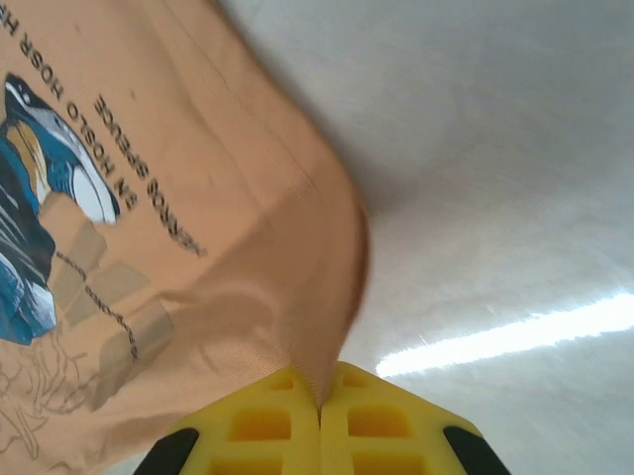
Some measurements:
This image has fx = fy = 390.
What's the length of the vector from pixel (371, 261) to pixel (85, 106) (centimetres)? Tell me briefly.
About 13 cm, straight-line.
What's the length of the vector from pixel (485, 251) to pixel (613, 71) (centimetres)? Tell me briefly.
About 5 cm, straight-line.
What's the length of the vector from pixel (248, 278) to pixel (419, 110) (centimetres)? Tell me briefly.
About 8 cm, straight-line.
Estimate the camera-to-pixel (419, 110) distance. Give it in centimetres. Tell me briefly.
Close to 11 cm.
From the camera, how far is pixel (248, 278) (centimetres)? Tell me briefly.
Its depth is about 15 cm.
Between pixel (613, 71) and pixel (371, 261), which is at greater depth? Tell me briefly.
Pixel (371, 261), by depth.
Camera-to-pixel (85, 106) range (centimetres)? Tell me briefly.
Somewhere near 16 cm.
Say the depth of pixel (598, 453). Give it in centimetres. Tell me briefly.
Depth: 12 cm.
